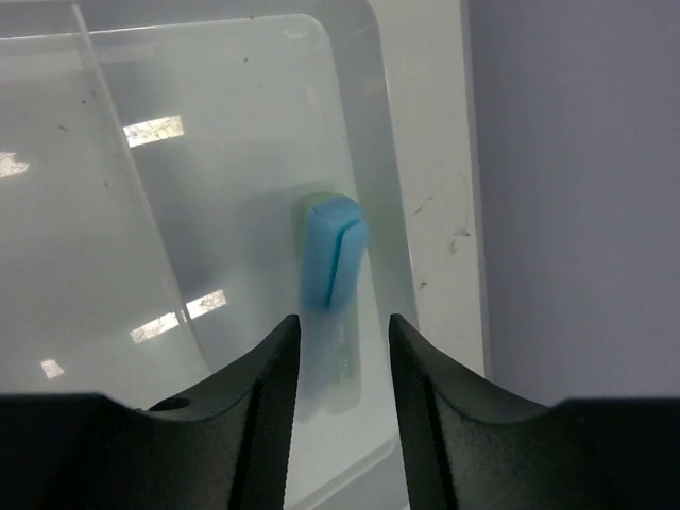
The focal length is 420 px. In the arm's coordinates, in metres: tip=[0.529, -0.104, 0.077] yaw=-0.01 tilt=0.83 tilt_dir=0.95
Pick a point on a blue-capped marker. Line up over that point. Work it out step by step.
Blue-capped marker: at (332, 266)
Spot straight below the gripper: (279, 275)
Gap right in the image ≈ 0.016 m
Gap up in the image ≈ 0.007 m
Image right, in the arm's axes = (cos(yaw), sin(yaw)) = (cos(-0.01), sin(-0.01)) = (1.000, -0.010)
Image up, in the arm's axes = (-sin(yaw), cos(yaw)) = (0.010, 1.000)
Move = gap right · image right + gap up · image up = 0.016 · (1.000, -0.010) + 0.007 · (0.010, 1.000) = (0.016, 0.007) m
Target = tip + move = (0.529, -0.104) + (0.016, 0.007) = (0.545, -0.097) m
Distance to move = √(0.016² + 0.007²) = 0.017 m
Already lined up (within 0.02 m)? 0.017 < 0.02, so yes
